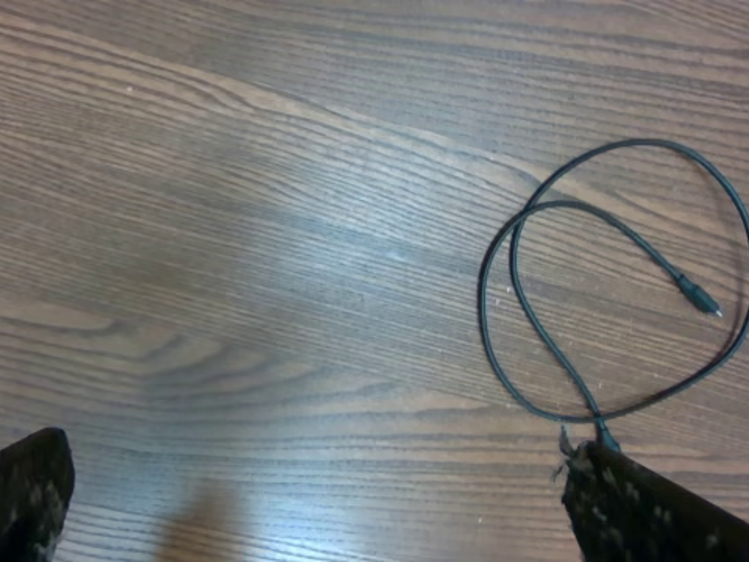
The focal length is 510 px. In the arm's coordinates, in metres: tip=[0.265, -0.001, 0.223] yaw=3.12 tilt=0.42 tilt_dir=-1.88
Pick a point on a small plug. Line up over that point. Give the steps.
Small plug: pixel (692, 289)
Where the gripper would land: (281, 314)
Gap right in the image ≈ 0.287 m
Gap up in the image ≈ 0.016 m
Image right, in the arm's axes = (cos(yaw), sin(yaw)) = (cos(3.12), sin(3.12)) = (-1.000, 0.022)
Image up, in the arm's axes = (-sin(yaw), cos(yaw)) = (-0.022, -1.000)
Move = gap right * image right + gap up * image up = 0.287 * (-1.000, 0.022) + 0.016 * (-0.022, -1.000) = (-0.287, -0.010) m
Goal = tip + move = (0.265, -0.001) + (-0.287, -0.010) = (-0.022, -0.011) m
Distance to move = sqrt((-0.287)^2 + (-0.010)^2) = 0.287 m
Already lined up (within 0.02 m)? 0.287 >= 0.02, so no
